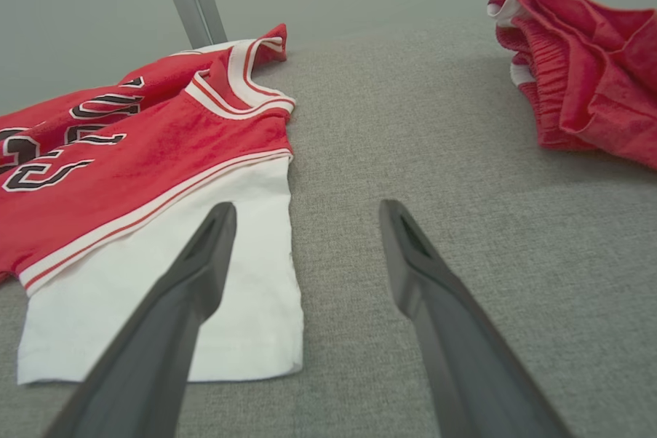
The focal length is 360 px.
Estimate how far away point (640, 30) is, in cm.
14.5
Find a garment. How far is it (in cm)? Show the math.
Position in the image: (635, 83)
Opposite edges: (605, 150), (638, 10)
Size in pixels = √((638 - 605)² + (150 - 10)²) = 144 px
True size ≈ 6.2 cm
Depth = focal length × true size / size in pixels = 360 × 6.2 / 144 = 15.5 cm
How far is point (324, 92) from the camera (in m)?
0.29
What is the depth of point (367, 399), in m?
0.13
